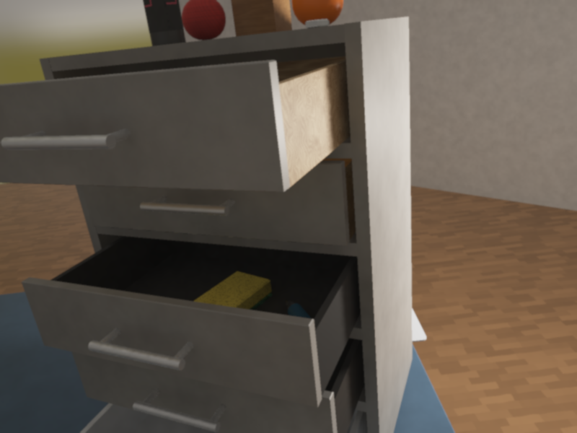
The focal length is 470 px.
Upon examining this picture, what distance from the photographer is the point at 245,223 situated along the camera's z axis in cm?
56.0

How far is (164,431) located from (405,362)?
412mm

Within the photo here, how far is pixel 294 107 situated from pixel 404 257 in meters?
0.434

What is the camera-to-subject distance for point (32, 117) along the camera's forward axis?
1.402ft

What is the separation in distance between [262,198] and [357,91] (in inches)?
6.32

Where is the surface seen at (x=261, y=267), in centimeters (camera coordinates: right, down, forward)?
(-4.3, 8.0, 73.9)

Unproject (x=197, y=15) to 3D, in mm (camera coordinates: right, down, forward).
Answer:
(-129, -285, 664)

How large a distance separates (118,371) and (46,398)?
0.377 m

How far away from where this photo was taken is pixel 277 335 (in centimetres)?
44.0

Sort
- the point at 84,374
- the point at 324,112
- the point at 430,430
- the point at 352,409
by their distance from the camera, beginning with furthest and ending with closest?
the point at 430,430 → the point at 84,374 → the point at 352,409 → the point at 324,112

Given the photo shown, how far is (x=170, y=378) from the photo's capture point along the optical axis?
1.909 ft

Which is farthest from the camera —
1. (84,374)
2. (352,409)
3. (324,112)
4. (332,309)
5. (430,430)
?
(430,430)

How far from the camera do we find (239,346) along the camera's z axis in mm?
465

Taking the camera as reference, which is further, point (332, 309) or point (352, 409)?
point (352, 409)

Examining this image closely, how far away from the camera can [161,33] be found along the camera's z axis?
0.561m

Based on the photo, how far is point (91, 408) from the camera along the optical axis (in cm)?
84.4

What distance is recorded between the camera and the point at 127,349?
0.487 metres

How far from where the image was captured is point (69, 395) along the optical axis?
34.82 inches

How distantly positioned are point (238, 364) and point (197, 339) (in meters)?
0.050

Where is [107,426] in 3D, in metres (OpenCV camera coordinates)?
(-0.271, 0.314, 0.701)

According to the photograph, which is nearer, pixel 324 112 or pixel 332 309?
pixel 324 112

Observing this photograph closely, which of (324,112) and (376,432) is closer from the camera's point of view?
(324,112)

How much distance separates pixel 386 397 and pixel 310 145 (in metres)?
0.415
